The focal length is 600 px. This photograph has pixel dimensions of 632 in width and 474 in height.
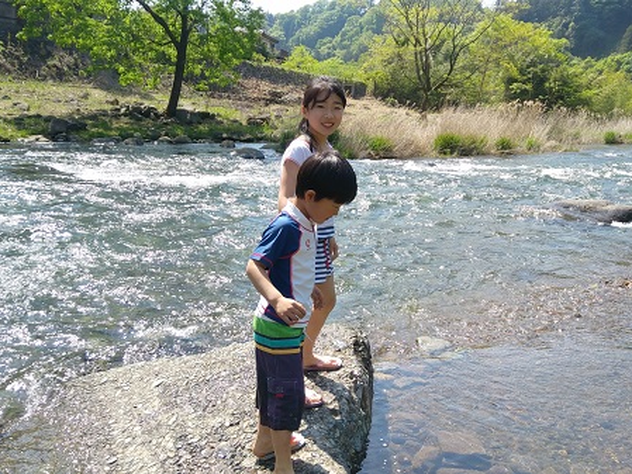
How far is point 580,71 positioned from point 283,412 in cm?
3299

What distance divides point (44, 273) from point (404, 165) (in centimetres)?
1133

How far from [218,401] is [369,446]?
795 millimetres

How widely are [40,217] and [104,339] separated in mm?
4529

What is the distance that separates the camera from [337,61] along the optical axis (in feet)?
254

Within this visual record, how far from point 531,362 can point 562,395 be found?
1.69 feet

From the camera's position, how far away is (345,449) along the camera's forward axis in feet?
9.18

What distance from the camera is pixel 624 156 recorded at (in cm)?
1880

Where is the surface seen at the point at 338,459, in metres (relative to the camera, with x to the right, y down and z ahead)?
(0.10, 0.99, 2.65)

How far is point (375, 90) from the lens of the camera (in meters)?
41.1

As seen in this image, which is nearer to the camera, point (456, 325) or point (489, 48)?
point (456, 325)

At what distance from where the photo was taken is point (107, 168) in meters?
13.3

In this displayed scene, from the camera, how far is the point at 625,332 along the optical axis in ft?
15.0

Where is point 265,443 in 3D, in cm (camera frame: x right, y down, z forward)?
(-22, 89, 257)

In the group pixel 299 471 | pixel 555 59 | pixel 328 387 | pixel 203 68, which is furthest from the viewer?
pixel 555 59

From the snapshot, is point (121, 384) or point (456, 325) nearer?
point (121, 384)

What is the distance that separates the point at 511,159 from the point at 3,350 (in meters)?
16.0

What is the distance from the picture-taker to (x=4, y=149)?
15.3 m

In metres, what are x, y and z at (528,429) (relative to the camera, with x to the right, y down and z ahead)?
(1.12, 1.02, 3.14)

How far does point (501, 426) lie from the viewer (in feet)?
10.4

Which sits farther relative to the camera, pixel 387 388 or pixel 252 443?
pixel 387 388

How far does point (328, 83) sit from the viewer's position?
320cm

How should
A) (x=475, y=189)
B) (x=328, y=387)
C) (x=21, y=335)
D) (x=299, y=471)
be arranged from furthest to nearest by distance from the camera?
(x=475, y=189)
(x=21, y=335)
(x=328, y=387)
(x=299, y=471)
